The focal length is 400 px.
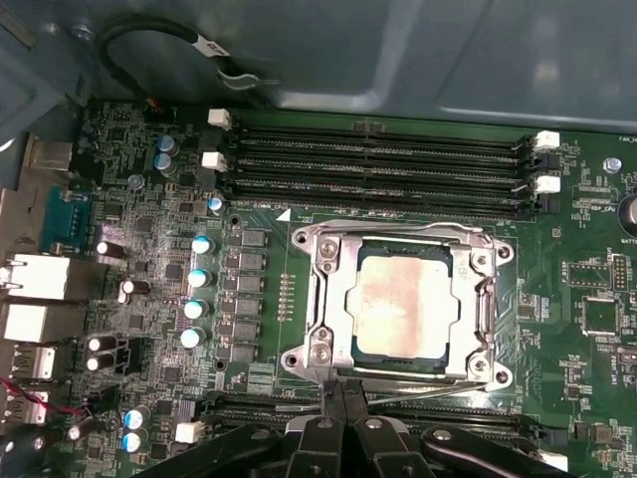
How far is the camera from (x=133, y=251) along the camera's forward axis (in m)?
0.185

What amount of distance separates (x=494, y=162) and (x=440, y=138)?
2.7 cm

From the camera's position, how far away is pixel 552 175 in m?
0.171

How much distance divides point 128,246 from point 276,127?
89mm

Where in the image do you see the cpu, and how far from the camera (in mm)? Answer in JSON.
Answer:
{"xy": [402, 304], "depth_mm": 172}

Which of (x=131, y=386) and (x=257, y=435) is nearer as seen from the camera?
(x=257, y=435)

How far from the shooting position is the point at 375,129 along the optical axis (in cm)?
19.0

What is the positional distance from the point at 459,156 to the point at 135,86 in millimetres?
149

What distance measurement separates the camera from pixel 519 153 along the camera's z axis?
18.4 cm

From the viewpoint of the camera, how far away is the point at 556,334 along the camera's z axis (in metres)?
0.178

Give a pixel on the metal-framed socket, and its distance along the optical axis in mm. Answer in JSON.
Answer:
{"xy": [328, 289], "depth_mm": 176}

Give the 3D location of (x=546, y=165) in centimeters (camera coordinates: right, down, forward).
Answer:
(10.0, -3.4, 17.0)

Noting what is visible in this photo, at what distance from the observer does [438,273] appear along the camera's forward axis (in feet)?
0.570

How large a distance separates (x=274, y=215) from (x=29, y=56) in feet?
0.347

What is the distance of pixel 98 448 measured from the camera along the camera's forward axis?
172 mm

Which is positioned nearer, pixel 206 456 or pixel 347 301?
pixel 206 456

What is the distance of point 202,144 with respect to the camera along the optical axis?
19.1 cm

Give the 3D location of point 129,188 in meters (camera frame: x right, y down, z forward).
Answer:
(-0.090, -0.026, 0.189)

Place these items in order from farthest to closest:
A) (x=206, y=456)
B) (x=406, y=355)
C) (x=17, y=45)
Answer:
(x=406, y=355)
(x=17, y=45)
(x=206, y=456)
